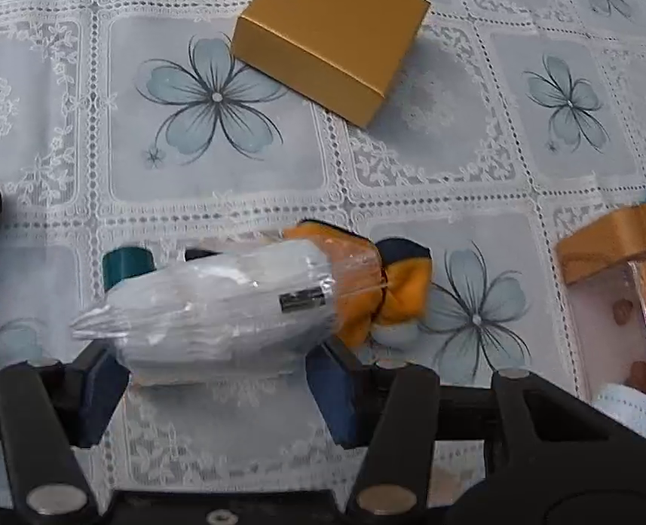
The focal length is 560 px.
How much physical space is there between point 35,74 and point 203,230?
129 millimetres

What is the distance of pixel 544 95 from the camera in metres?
0.37

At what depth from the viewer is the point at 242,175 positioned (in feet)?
0.93

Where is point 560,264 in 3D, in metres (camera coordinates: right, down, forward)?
(0.145, 0.004, 0.323)

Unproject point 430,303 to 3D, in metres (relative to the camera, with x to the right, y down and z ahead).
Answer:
(0.057, 0.022, 0.296)

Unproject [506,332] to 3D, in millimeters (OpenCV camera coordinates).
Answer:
(104, 40, 305)

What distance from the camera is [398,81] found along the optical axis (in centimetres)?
33.3

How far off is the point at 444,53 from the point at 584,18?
17.9 cm

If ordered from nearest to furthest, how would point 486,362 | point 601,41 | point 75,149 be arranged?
point 75,149, point 486,362, point 601,41

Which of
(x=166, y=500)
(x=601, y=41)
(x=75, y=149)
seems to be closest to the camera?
(x=166, y=500)

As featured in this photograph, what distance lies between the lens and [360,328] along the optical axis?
0.24 meters

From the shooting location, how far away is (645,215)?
27.9 centimetres

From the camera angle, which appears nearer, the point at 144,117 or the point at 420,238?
the point at 144,117

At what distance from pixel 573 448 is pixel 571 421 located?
2.1 centimetres

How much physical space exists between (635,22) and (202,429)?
0.51 meters

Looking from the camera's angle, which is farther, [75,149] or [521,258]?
[521,258]

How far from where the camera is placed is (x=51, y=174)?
9.98 inches

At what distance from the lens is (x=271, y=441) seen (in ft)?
0.83

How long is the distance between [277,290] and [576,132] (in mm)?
311

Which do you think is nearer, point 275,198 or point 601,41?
point 275,198

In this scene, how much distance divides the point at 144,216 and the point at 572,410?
220mm

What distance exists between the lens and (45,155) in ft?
0.84

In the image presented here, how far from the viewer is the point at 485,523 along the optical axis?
0.06 m
